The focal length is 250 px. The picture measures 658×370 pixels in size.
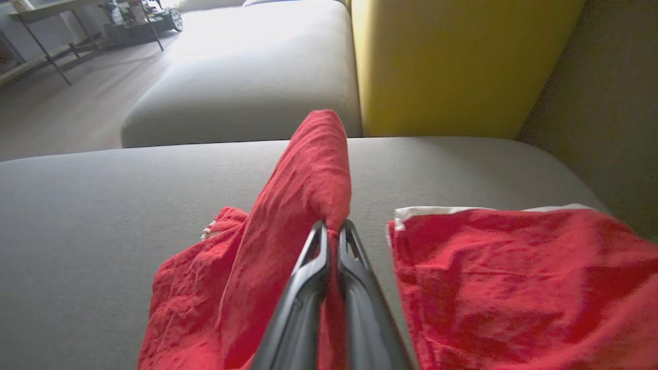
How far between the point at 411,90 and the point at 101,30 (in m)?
3.26

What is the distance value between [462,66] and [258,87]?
0.41 metres

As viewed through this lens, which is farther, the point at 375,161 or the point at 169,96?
the point at 169,96

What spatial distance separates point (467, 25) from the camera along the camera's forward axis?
1.166 feet

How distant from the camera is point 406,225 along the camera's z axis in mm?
239

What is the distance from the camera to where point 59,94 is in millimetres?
1611

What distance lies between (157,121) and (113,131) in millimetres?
991

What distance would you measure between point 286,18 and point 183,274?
1080 millimetres

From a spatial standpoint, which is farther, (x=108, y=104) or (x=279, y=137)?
(x=108, y=104)

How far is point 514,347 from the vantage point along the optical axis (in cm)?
16.7

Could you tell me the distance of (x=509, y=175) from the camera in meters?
0.33

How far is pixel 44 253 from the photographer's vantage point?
0.886 ft

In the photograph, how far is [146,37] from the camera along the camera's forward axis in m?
2.23

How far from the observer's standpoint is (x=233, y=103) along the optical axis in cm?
54.2

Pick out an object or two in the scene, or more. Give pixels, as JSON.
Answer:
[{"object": "red cloth", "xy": [308, 180]}]

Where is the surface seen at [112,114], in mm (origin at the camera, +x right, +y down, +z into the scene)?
(-1189, -495, 1347)

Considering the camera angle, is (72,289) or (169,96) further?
(169,96)

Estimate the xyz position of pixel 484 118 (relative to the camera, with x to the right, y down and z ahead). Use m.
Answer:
(0.278, -0.155, 0.449)
